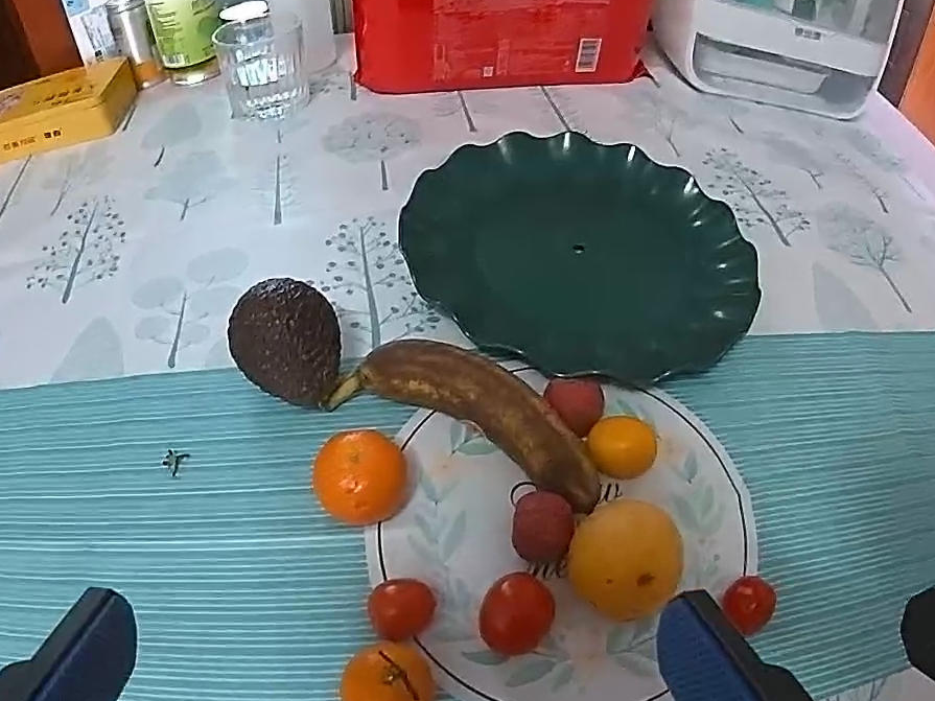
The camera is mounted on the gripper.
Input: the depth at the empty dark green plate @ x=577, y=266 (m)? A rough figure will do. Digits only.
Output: 0.40
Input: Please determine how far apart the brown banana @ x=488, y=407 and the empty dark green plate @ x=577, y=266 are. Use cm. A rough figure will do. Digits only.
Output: 15
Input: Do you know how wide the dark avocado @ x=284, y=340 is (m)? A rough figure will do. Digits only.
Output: 0.06
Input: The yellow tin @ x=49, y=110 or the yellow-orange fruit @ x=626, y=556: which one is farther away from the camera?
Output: yellow tin
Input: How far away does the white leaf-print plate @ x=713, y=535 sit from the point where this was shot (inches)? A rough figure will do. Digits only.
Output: 12
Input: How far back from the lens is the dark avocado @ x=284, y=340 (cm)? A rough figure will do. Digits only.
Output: 32
